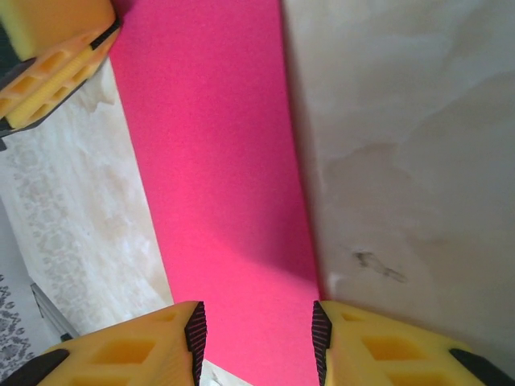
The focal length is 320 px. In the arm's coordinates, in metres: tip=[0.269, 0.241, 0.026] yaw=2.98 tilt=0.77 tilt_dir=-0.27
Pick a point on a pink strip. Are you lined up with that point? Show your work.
Pink strip: at (217, 161)
Spot straight below the gripper: (293, 290)
Offset right in the image ≈ -0.035 m
Offset up in the image ≈ 0.038 m
Image right, in the arm's axes = (cos(yaw), sin(yaw)) = (cos(2.98), sin(2.98)) = (-0.987, 0.161)
Image up, in the arm's axes = (-sin(yaw), cos(yaw)) = (-0.161, -0.987)
Move = offset right × image right + offset up × image up = -0.035 × (-0.987, 0.161) + 0.038 × (-0.161, -0.987) = (0.028, -0.043) m
Goal = tip + move = (0.269, 0.241) + (0.028, -0.043) = (0.297, 0.198) m
Distance to move = √(0.028² + (-0.043)²) = 0.051 m
Lined up (within 0.02 m)? 0.051 ≥ 0.02, so no
